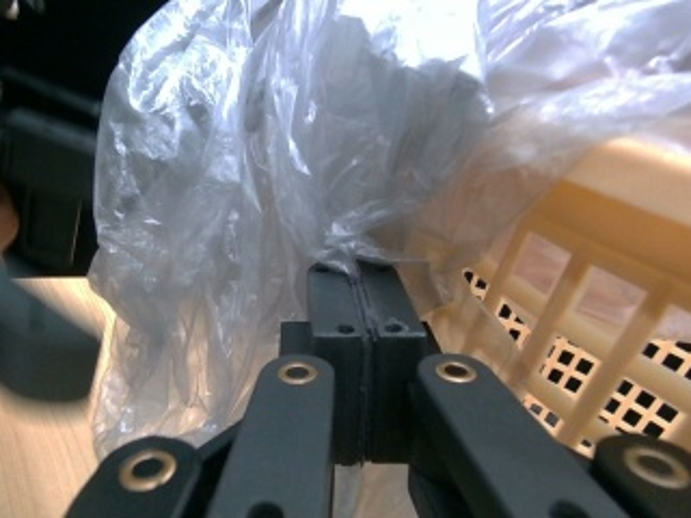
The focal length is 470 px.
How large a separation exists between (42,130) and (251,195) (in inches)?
3.28

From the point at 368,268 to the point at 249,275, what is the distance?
0.102 feet

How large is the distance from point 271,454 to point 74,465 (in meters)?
0.29

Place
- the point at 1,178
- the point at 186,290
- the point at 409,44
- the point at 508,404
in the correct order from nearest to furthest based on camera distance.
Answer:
1. the point at 508,404
2. the point at 409,44
3. the point at 186,290
4. the point at 1,178

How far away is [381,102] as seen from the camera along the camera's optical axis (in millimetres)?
93

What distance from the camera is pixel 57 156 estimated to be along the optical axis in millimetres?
139

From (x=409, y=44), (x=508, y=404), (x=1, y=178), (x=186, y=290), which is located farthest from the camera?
(x=1, y=178)

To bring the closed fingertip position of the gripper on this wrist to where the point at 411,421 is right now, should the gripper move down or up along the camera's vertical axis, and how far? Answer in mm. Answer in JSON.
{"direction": "down", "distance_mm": 18}

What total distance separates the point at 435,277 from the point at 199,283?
0.06 meters

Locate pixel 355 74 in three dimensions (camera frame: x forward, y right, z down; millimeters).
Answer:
(93, 2, -37)

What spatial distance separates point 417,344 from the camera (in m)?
0.08

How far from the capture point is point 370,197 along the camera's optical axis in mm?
99

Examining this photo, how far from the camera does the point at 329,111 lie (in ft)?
0.32

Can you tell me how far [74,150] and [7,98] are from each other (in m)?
0.04

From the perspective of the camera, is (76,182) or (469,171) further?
(76,182)

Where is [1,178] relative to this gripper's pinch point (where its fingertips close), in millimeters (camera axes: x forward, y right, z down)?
(28, -110, -35)

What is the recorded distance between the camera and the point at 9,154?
13.7 cm

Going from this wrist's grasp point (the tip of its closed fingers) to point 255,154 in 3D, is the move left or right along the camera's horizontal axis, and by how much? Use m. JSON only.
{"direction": "left", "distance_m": 0.020}

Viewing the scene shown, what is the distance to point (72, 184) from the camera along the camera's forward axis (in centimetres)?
14.3

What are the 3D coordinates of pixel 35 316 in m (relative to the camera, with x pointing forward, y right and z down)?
(0.071, -0.050, 0.009)

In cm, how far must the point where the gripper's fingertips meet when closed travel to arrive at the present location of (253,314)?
2.3

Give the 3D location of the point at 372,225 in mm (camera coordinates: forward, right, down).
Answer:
(100, 5, -7)

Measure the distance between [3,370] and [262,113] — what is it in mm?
73

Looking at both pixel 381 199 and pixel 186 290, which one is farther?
pixel 186 290

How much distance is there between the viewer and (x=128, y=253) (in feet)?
0.40

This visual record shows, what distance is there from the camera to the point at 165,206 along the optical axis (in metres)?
0.12

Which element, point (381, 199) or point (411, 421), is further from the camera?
point (381, 199)
